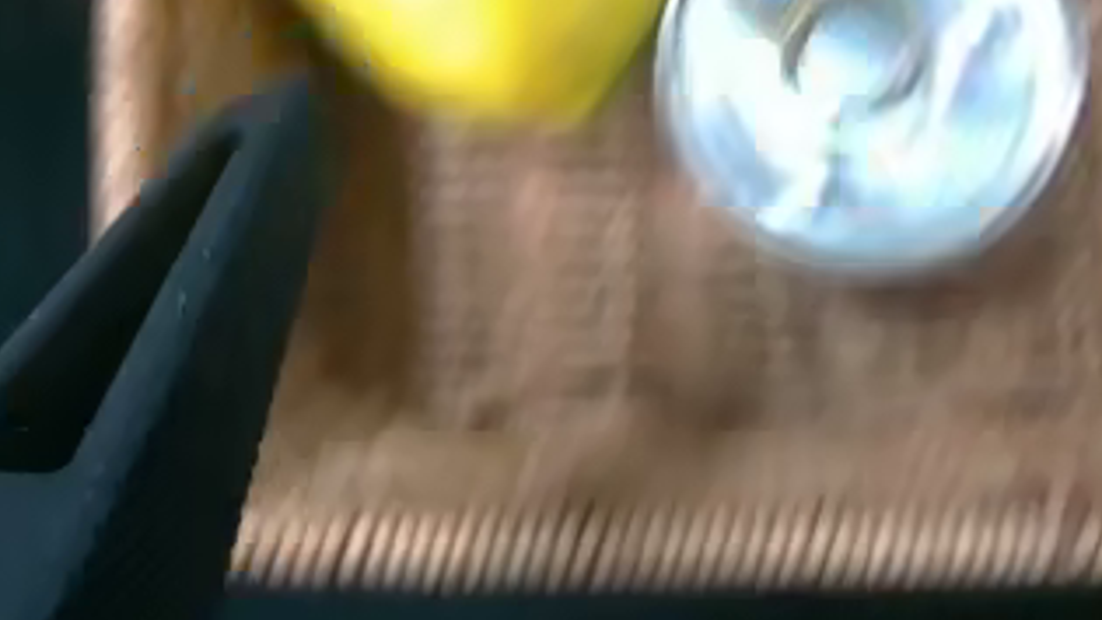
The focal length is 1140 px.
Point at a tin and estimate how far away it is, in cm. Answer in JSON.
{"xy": [872, 29], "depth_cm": 18.4}
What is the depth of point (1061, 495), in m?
0.16
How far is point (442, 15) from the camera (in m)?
0.17
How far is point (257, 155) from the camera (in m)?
0.11
